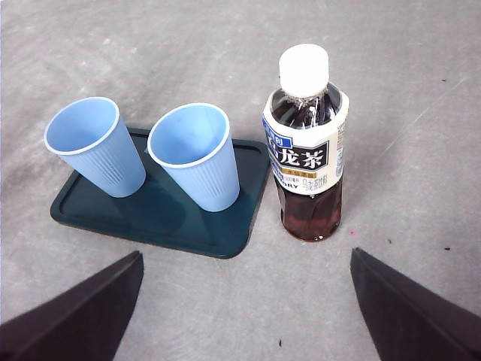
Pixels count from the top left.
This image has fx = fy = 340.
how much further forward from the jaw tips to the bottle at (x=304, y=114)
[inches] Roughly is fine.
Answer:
Estimated 5 inches.
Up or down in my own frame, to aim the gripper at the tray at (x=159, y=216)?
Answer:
The gripper should go down.
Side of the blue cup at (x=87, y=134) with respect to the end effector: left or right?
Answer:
Left, that's it.
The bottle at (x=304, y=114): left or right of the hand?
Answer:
right
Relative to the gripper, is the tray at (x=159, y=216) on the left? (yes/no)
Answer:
yes
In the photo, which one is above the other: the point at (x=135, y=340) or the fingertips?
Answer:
In the photo, the fingertips are above the point at (x=135, y=340).
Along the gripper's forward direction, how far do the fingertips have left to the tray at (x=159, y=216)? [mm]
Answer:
262 millimeters in the pointing direction.
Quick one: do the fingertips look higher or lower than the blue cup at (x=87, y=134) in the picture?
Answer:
The fingertips are lower in the picture.
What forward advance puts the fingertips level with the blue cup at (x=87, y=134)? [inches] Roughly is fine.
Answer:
Roughly 12 inches.
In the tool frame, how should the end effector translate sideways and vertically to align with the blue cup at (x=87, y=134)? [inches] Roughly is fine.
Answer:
Shift 8 inches left and 1 inch down.
